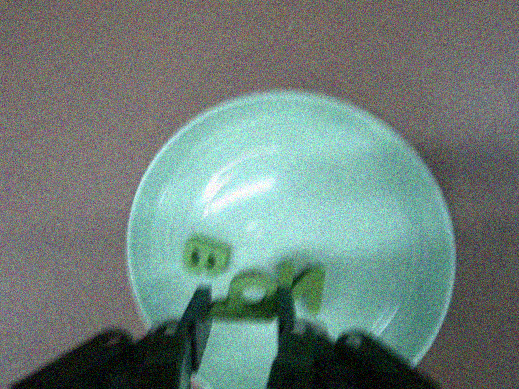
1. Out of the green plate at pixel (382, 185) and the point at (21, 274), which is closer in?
green plate at pixel (382, 185)
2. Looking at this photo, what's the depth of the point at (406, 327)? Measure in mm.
187
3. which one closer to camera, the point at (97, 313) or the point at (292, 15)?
point at (292, 15)
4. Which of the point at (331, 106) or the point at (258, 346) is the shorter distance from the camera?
point at (331, 106)
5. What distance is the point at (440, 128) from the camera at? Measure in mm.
192
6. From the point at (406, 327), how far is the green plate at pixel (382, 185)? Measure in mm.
86
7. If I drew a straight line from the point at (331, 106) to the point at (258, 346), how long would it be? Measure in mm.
165
